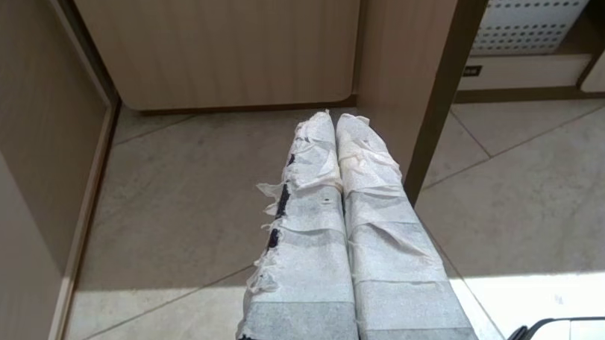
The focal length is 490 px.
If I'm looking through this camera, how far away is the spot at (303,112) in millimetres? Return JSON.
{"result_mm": 961}
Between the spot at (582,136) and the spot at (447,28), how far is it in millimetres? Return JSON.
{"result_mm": 807}
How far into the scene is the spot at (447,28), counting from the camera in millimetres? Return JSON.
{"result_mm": 252}
